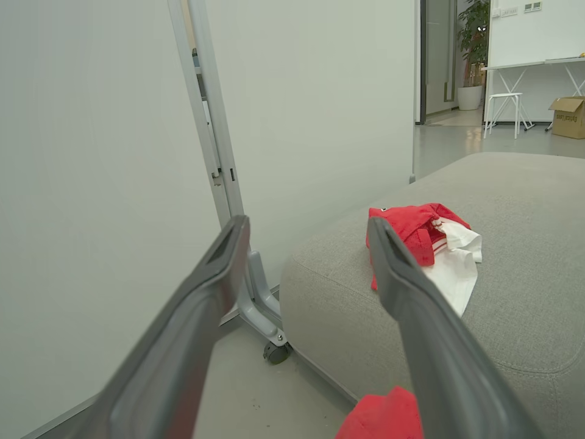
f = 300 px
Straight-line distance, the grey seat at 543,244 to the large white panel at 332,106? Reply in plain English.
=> Best guess: 28.3 inches.
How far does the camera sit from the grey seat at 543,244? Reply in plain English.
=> It's roughly 20.8 inches from the lens.
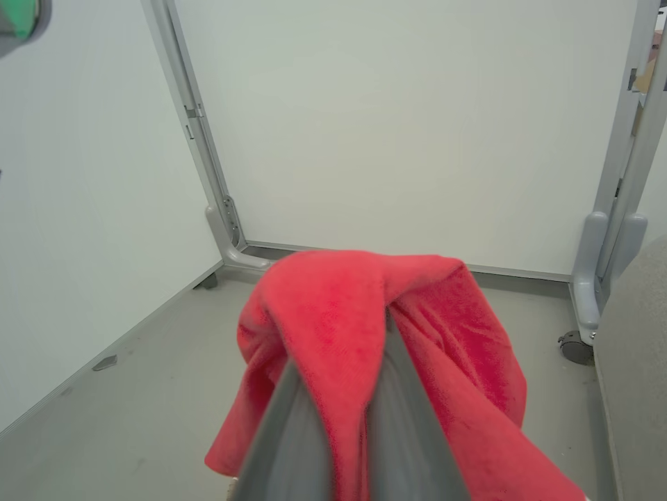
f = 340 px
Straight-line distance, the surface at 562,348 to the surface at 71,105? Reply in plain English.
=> Best guess: 41.3 inches.
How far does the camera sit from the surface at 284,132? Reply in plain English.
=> It's roughly 34.8 inches from the lens.
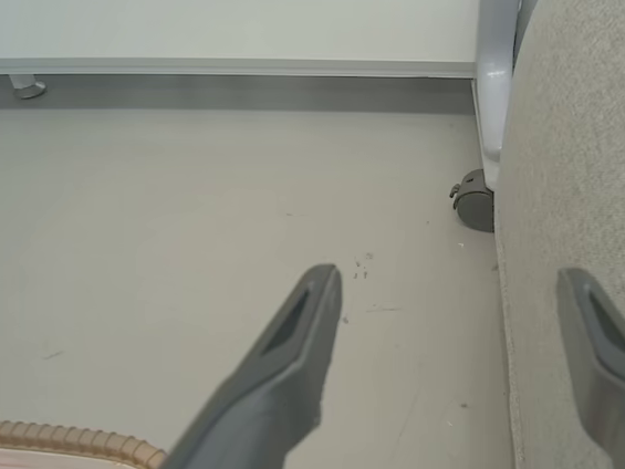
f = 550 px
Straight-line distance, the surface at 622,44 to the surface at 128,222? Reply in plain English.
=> Best guess: 20.2 inches.
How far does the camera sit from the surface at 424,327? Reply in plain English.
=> It's roughly 17.7 inches from the lens.
